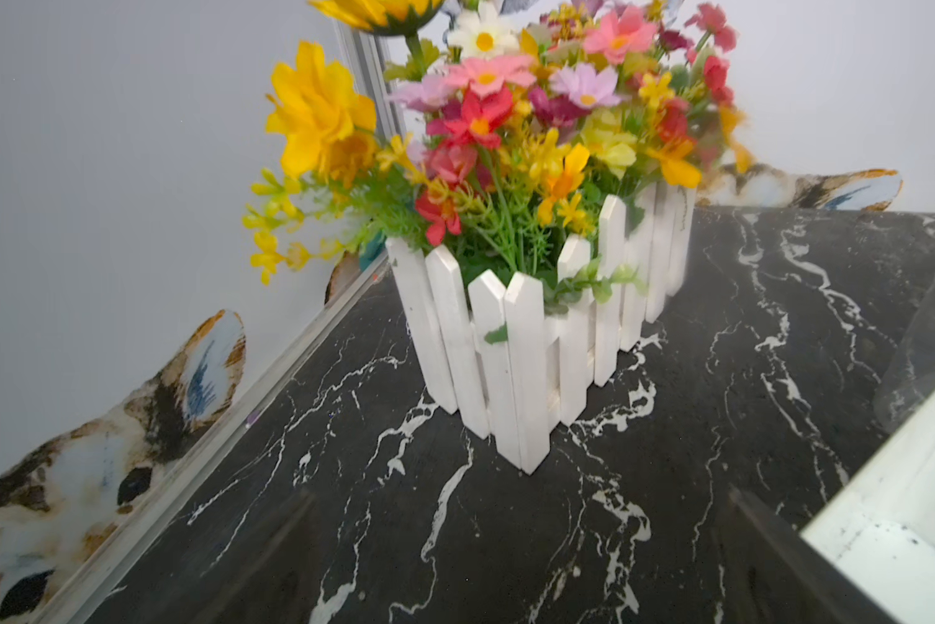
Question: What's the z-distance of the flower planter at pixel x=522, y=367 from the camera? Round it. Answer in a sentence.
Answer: The distance between the camera and the flower planter at pixel x=522, y=367 comes out to 19 cm.

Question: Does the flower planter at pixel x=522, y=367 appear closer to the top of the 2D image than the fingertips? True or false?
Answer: True.

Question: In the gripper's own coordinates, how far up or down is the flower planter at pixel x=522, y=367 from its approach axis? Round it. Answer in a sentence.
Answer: The up/down offset of the flower planter at pixel x=522, y=367 from the tool axis, in the tool frame, is 3 cm down.

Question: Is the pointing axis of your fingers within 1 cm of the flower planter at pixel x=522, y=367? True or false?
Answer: false

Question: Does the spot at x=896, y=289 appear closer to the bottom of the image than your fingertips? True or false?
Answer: False.

